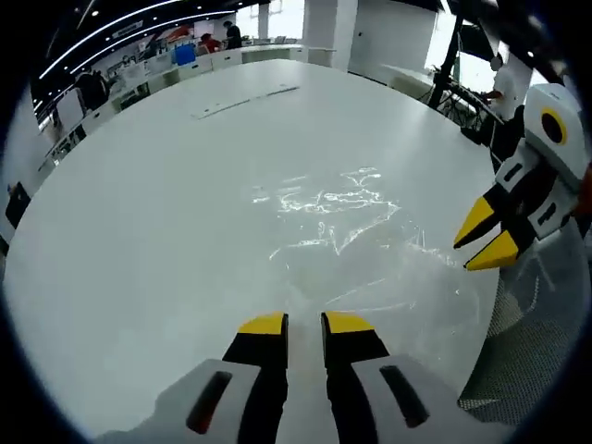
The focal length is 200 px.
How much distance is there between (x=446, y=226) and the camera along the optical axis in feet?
0.676

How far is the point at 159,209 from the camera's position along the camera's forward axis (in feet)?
0.623

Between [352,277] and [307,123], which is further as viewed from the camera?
[307,123]

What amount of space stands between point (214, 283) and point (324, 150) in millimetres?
225

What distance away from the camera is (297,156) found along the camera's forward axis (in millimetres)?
255

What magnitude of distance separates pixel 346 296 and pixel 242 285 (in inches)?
3.41

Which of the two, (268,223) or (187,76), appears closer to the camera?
(268,223)

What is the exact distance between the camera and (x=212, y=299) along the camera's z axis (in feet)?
0.465

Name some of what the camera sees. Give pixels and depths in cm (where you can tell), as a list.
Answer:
- white table [166, 213]: 18.7 cm
- clear bag [343, 217]

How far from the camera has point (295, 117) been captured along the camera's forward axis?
33.2cm

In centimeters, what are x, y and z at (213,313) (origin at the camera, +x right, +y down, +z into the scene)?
(-7.1, 7.2, 13.5)

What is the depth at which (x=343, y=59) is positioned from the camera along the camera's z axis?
2752 millimetres

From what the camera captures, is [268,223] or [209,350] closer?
[209,350]

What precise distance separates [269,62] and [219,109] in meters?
0.767

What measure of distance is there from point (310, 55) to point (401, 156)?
3.372 metres

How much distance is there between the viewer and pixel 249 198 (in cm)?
20.7

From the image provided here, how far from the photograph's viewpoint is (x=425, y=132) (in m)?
0.375

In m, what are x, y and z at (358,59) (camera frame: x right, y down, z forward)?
(1.249, -3.598, 3.029)
